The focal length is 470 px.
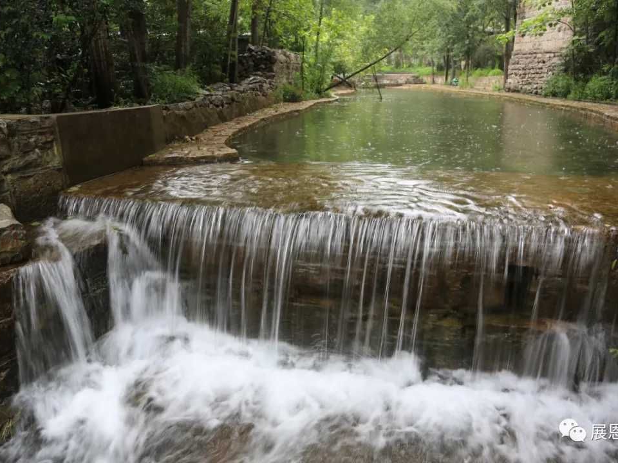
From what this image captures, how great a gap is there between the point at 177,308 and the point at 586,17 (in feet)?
67.5

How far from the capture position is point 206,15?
15.1 m

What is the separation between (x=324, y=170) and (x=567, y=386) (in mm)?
4166

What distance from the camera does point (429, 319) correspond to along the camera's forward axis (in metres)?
4.45

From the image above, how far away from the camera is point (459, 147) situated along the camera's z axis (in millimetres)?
9353

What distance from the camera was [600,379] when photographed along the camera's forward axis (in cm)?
416

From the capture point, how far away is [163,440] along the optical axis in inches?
153

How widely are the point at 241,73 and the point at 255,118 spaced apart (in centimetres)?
526

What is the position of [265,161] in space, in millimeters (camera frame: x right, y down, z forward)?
(-743, -1196, 7999)

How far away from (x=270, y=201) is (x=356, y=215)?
3.56 feet

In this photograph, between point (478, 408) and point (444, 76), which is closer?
point (478, 408)

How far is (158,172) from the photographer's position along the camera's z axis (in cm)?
705

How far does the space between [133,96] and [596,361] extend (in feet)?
28.9

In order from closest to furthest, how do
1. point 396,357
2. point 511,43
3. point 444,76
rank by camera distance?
point 396,357
point 511,43
point 444,76

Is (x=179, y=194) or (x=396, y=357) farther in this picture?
(x=179, y=194)

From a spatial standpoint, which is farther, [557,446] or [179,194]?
[179,194]

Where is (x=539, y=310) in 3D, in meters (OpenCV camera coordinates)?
(2.11, 0.73, 4.23)

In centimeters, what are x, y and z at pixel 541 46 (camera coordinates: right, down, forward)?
(1219, -973, 2430)

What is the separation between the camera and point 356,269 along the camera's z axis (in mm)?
4609

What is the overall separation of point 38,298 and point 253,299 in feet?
6.57

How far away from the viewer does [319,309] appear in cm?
476

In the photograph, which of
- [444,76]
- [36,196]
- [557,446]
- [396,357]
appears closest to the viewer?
[557,446]

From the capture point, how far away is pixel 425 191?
5.58 meters
